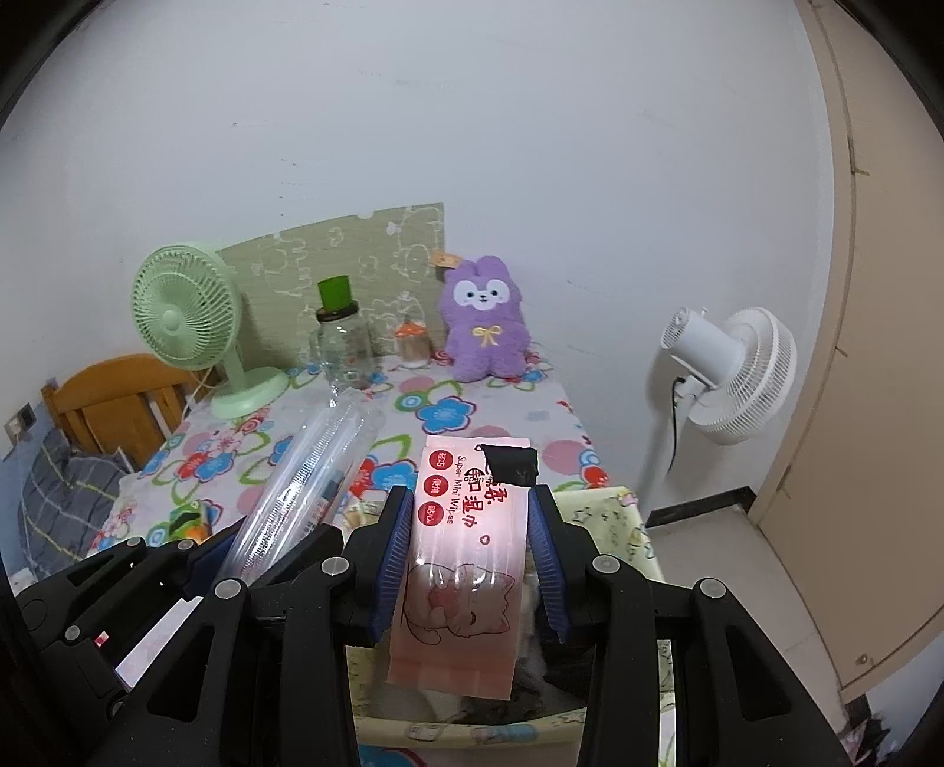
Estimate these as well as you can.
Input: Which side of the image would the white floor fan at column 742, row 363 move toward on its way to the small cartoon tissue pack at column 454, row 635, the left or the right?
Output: Left
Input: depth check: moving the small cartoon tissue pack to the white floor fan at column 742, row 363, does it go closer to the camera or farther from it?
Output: Farther
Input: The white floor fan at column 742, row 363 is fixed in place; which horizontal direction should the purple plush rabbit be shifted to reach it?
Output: Right
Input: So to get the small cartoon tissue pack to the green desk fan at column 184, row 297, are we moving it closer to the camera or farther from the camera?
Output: Farther
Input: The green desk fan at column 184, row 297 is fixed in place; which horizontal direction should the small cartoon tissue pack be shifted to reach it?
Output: Left
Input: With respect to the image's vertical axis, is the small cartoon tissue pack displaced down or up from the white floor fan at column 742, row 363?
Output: Down
